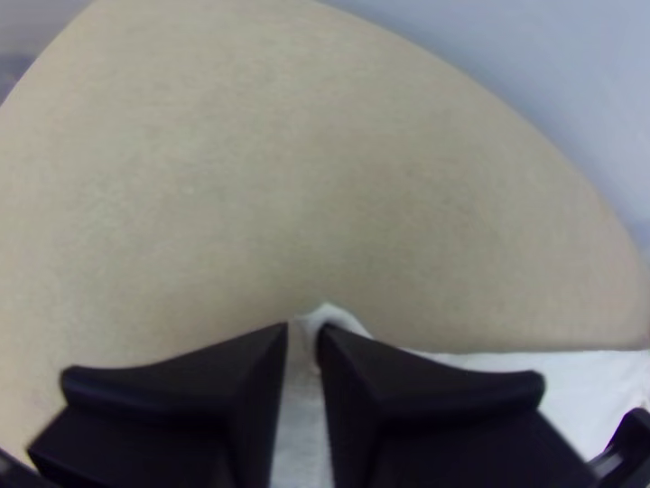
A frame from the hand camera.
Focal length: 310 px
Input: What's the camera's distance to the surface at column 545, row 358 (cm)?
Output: 18.2 cm.
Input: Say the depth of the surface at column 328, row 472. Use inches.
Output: 4.8 in.
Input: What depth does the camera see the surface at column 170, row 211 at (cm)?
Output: 13.1 cm.
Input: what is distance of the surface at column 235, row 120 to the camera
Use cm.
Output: 15.2 cm.
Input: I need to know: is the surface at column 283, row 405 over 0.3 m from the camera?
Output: No.
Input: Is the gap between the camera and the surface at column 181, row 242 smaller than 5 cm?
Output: No.
